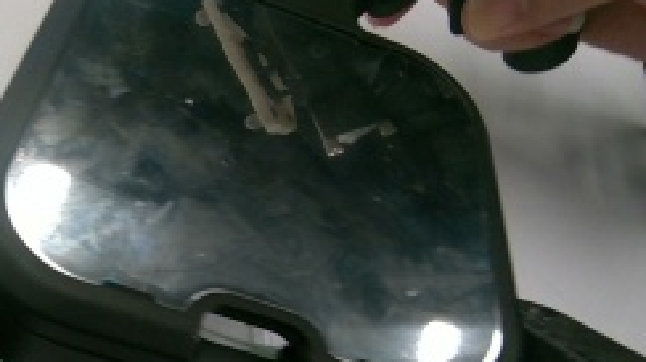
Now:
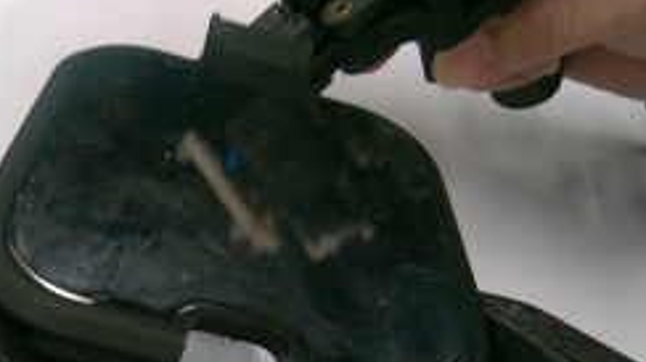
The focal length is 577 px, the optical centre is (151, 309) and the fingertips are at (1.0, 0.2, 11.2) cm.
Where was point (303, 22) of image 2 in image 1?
out of view
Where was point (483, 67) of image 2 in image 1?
[516, 14]
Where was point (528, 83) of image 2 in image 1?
[548, 42]
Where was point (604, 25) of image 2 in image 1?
out of view
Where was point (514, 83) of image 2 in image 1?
[534, 41]
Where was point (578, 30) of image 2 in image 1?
out of view
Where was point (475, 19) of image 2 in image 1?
out of view
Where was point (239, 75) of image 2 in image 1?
[275, 0]
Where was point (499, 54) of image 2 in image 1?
[534, 0]
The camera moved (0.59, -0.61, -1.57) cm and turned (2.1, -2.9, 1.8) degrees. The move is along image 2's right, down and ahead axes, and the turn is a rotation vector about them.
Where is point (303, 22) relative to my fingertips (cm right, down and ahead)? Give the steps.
Match in image 1: out of view, so can't triangulate
Depth by eye ≈ 15.7 cm
Right of the camera = (x - centre x) · depth / focal length = (303 - 151) · 15.7 / 577 = 4.1 cm
Down from the camera = (y - centre y) · depth / focal length = (22 - 309) · 15.7 / 577 = -7.8 cm
Offset = (right, down, depth) - fingertips = (4.1, -7.8, 15.7) - (1.0, 0.2, 11.2) = (3.1, -8.0, 4.5) cm
Would the fingertips close on that exact spot? no
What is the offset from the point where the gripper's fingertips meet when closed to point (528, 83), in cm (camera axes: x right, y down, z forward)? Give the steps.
Match in image 1: (548, 42)
Lens distortion: small
With the camera's turn undone = (548, 42) rotated by (-2.1, 2.9, -1.8) degrees = (577, 45)
Shift in x = 577 - 528 = 49 px
Pixels from centre = 577 - 151 = 426 px
Depth = (focal length · move right - pixels from centre · move ahead) / shift = (577 · 0.59 - 426 · (-1.57)) / 49 = (340.43 - (-668.82)) / 49 = 1009.25 / 49 = 20.6 cm
Right of the camera ≈ 13.6 cm
Down from the camera ≈ -8.2 cm
Offset = (right, down, depth) - fingertips = (13.6, -8.2, 20.6) - (1.0, 0.2, 11.2) = (12.6, -8.4, 9.4) cm
Would the fingertips close on that exact spot? no
